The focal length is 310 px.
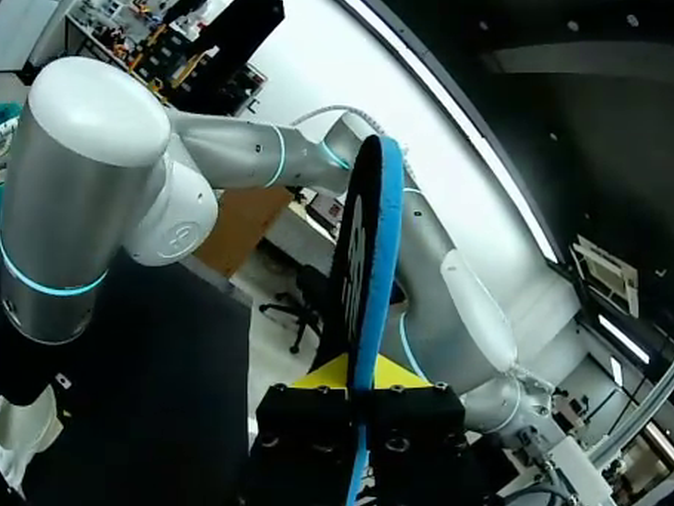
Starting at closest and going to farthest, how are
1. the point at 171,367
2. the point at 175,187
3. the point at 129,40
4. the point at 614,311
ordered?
the point at 175,187 < the point at 171,367 < the point at 129,40 < the point at 614,311

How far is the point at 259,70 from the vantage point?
2.575m

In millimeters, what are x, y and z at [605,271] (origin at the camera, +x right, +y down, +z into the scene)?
(3092, 272, 2647)

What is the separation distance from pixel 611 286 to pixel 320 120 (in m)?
3.866

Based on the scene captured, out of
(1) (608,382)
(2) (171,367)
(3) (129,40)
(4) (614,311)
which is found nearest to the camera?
(2) (171,367)

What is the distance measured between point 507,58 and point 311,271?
2.547 metres

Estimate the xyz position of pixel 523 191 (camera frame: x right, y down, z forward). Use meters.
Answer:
(2.197, -0.710, 3.176)

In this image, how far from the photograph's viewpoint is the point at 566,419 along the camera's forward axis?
3403 millimetres

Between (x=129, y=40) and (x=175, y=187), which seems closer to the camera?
(x=175, y=187)

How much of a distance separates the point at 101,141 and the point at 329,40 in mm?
3202

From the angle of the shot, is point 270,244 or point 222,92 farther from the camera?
point 270,244

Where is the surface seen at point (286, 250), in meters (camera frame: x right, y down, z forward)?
(-0.567, -0.022, 3.492)

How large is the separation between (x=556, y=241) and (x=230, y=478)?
4471 mm

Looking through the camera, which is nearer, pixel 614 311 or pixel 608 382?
pixel 614 311

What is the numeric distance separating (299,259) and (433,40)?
2.733m

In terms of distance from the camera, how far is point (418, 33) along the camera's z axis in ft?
7.696

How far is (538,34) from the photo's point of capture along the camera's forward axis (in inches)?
61.35

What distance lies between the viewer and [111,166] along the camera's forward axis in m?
0.113

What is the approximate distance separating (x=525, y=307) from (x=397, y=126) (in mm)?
3449

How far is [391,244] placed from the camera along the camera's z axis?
85 millimetres

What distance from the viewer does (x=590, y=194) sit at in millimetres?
2919

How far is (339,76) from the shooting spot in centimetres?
274.1

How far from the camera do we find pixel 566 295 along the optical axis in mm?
4126
